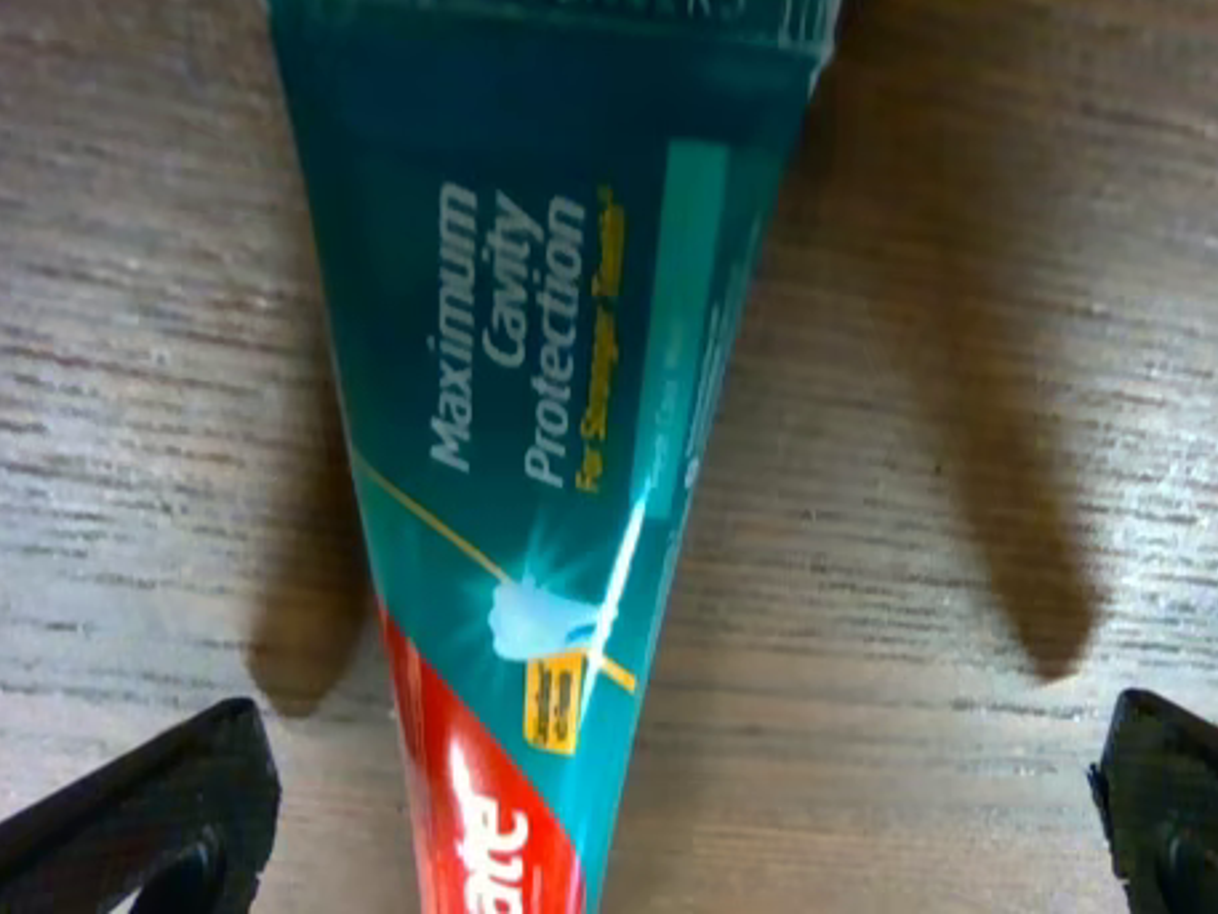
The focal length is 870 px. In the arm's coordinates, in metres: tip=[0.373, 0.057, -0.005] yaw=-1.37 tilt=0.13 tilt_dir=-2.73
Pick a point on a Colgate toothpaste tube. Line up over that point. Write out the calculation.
Colgate toothpaste tube: at (547, 99)
Going straight down, the gripper lands at: (687, 701)
Error right in the picture ≈ -0.008 m
Error up in the picture ≈ 0.069 m
Picture right, in the arm's axes = (cos(yaw), sin(yaw)) = (cos(-1.37), sin(-1.37)) = (0.199, -0.980)
Picture up, in the arm's axes = (-sin(yaw), cos(yaw)) = (0.980, 0.199)
Move = error right * picture right + error up * picture up = -0.008 * (0.199, -0.980) + 0.069 * (0.980, 0.199) = (0.066, 0.022) m
New position = tip + move = (0.373, 0.057) + (0.066, 0.022) = (0.439, 0.079) m
Distance to move = sqrt(0.066^2 + 0.022^2) = 0.070 m
Lined up before the move (within 0.02 m)? 0.070 >= 0.02, so no
